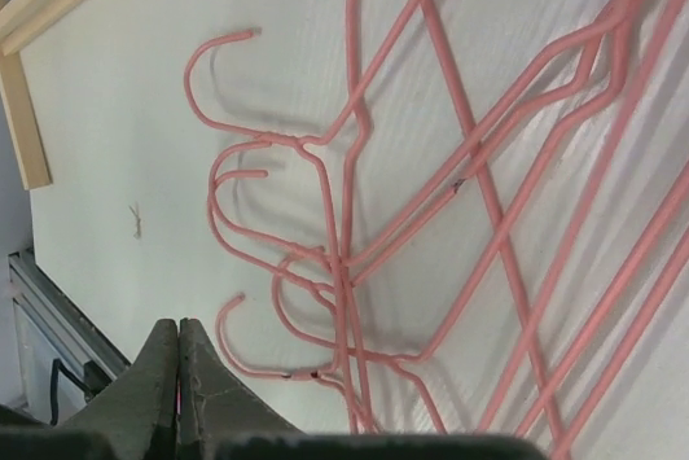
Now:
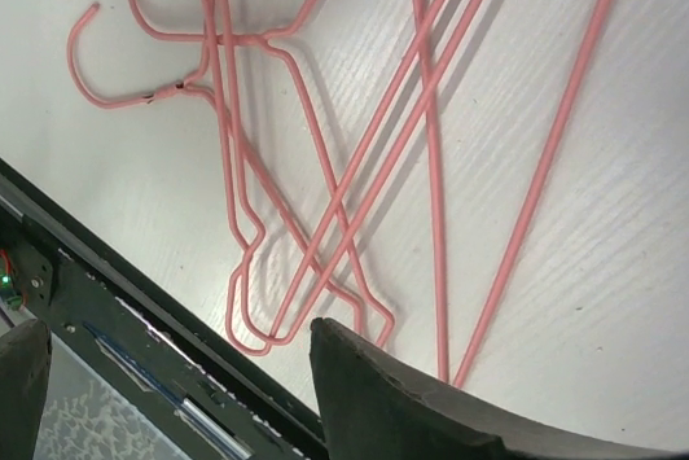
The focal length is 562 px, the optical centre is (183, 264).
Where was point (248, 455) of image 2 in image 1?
out of view
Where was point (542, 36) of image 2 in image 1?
[675, 417]
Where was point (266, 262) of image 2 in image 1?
out of view
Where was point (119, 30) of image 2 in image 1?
[261, 316]
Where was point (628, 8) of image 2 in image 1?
out of view
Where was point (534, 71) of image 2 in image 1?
[673, 446]
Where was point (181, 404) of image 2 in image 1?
out of view
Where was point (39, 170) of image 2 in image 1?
hidden
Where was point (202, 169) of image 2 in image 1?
hidden
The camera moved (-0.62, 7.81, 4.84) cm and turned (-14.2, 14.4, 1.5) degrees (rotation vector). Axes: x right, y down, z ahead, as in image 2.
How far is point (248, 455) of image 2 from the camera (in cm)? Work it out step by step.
Same point in image 1: out of view, so can't triangulate
Estimated depth ≈ 45.0 cm
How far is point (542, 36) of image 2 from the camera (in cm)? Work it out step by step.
Same point in image 1: (675, 417)
Lens distortion: small
Without the rotation = (675, 417) rotated by (14.2, -14.4, -1.5) degrees = (458, 252)
Shift in y = 252 − 36 = 216 px
Pixels from centre = 252 − 264 = -12 px
Depth = (focal length × move down − pixels from centre × move ahead) ÷ shift = (562 × 7.81 − (-12) × 4.84) ÷ 216 = (4389.22 − (-58.08)) ÷ 216 = 4447.3 ÷ 216 = 20.6 cm
